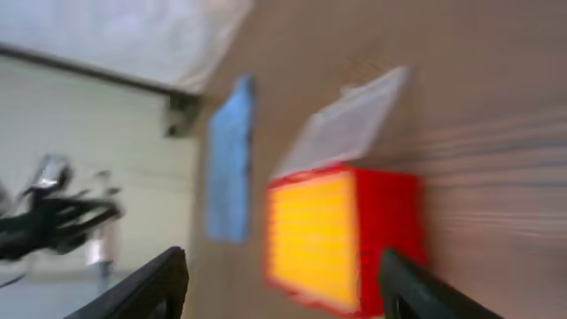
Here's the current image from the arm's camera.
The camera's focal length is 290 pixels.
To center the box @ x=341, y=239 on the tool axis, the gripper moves 3.4 centimetres right and 4.4 centimetres down.
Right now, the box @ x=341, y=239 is 8.1 centimetres from the gripper tips.
